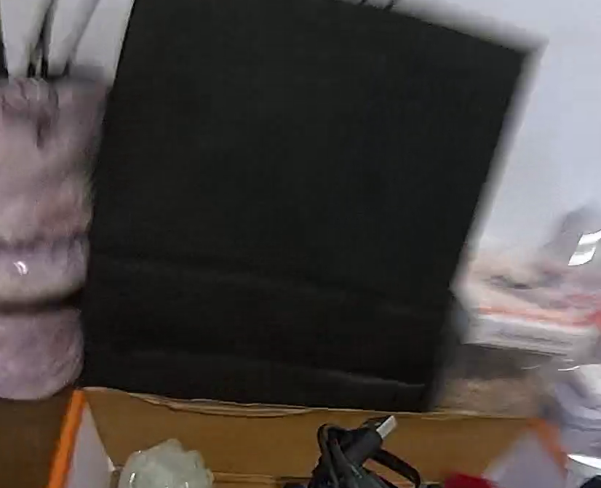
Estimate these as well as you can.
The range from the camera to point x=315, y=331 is 36.9 cm.
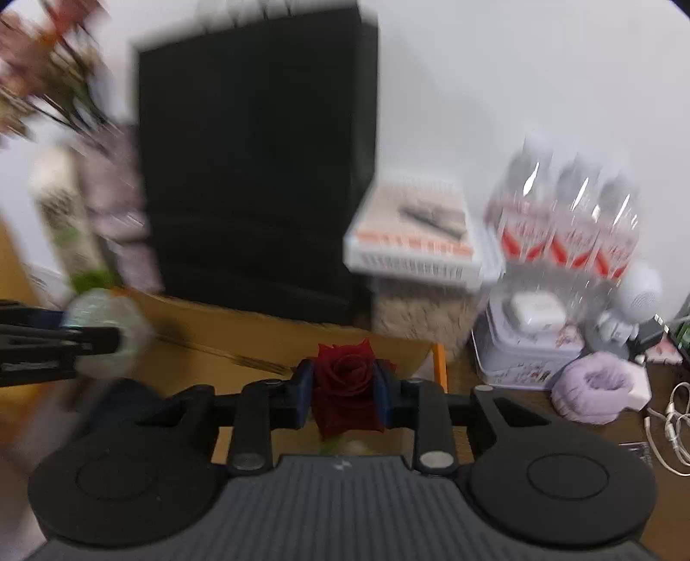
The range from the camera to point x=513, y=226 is 28.8 cm.
